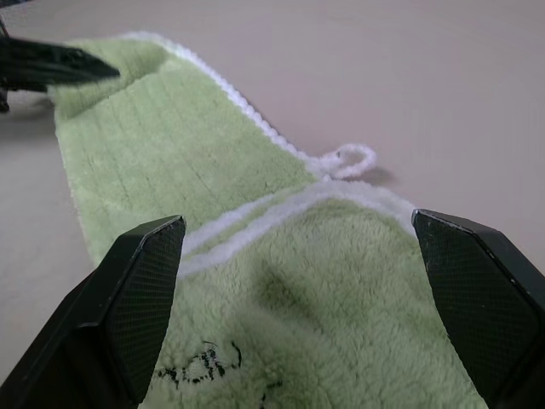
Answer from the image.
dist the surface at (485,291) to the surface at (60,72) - 28 cm
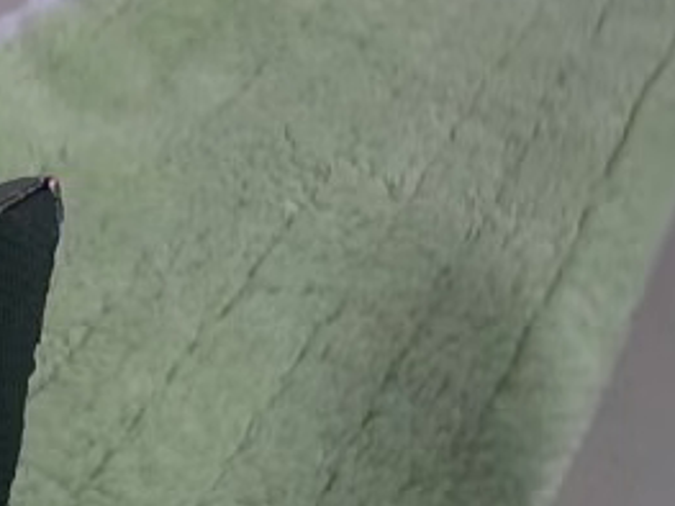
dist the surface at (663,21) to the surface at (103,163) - 10 cm
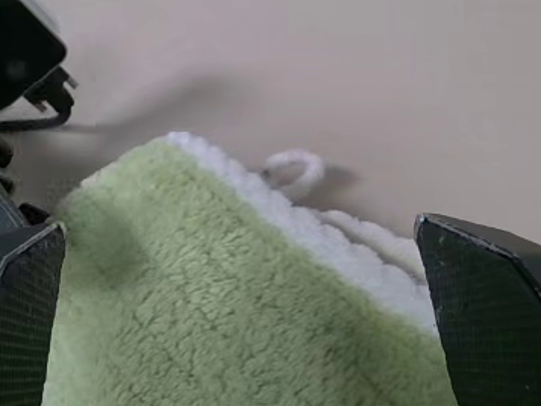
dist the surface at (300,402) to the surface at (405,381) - 2 cm
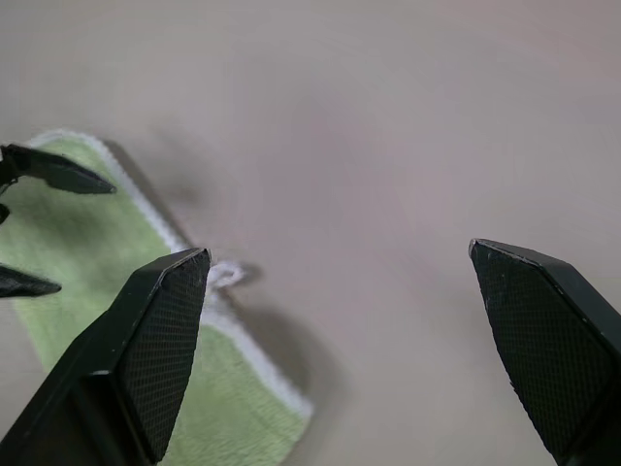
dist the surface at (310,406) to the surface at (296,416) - 1 cm
